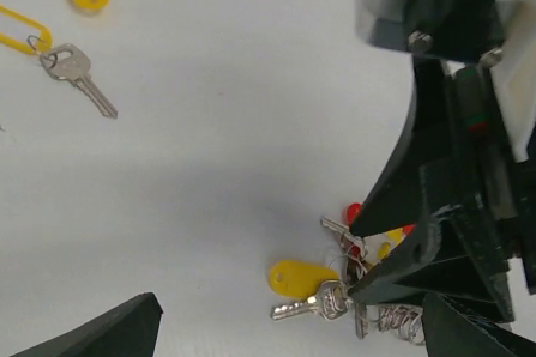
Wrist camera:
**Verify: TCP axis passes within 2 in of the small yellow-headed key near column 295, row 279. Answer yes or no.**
No.

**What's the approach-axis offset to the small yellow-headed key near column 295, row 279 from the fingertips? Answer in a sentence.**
The along-axis distance from the fingertips to the small yellow-headed key near column 295, row 279 works out to 8.7 cm.

